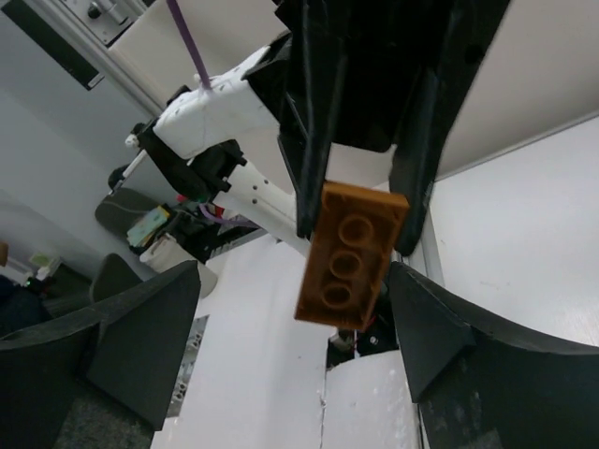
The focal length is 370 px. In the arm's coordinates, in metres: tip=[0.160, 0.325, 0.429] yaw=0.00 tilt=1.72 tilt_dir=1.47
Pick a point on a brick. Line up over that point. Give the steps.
Brick: at (350, 255)
Spot straight below the gripper: (303, 278)
Error right in the image ≈ 0.022 m
Error up in the image ≈ 0.001 m
Image right, in the arm's axes = (cos(yaw), sin(yaw)) = (cos(0.00), sin(0.00)) = (1.000, 0.000)
Image up, in the arm's axes = (-sin(yaw), cos(yaw)) = (0.000, 1.000)
Move = error right · image right + error up · image up = 0.022 · (1.000, 0.000) + 0.001 · (0.000, 1.000) = (0.022, 0.001) m
Goal = tip + move = (0.160, 0.325) + (0.022, 0.001) = (0.182, 0.326) m
Length of the move = √(0.022² + 0.001²) = 0.022 m
Lined up before moving (within 0.02 m)? 0.022 ≥ 0.02, so no
